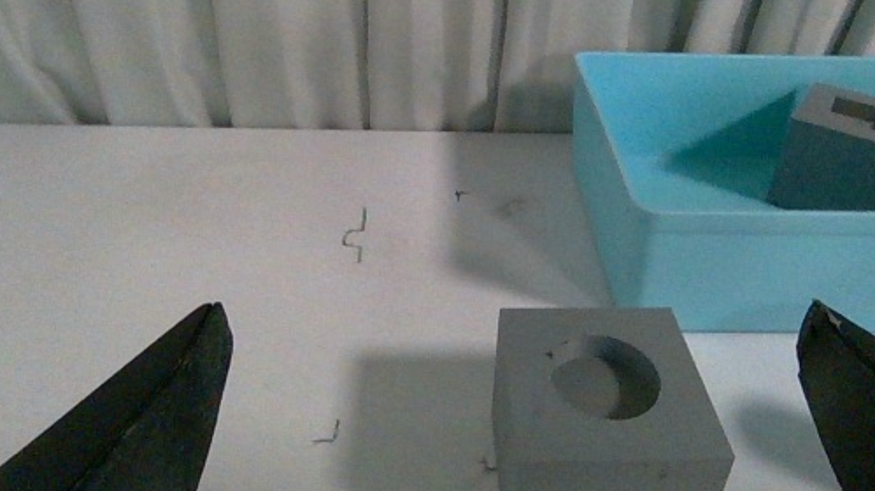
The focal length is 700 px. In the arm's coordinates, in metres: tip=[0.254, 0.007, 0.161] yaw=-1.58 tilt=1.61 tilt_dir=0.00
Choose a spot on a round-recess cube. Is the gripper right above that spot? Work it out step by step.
Round-recess cube: at (605, 434)
Spot straight below the gripper: below the image
Gap right in the image ≈ 0.068 m
Gap up in the image ≈ 0.126 m
Image right, in the arm's axes = (cos(yaw), sin(yaw)) = (cos(-1.58), sin(-1.58)) = (-0.009, -1.000)
Image up, in the arm's axes = (-sin(yaw), cos(yaw)) = (1.000, -0.009)
Move = gap right * image right + gap up * image up = 0.068 * (-0.009, -1.000) + 0.126 * (1.000, -0.009) = (0.125, -0.069) m
Target = tip + move = (0.254, 0.007) + (0.125, -0.069) = (0.379, -0.062) m
Length of the move = sqrt(0.125^2 + (-0.069)^2) = 0.143 m
Lined up (within 0.02 m)? 0.143 >= 0.02, so no
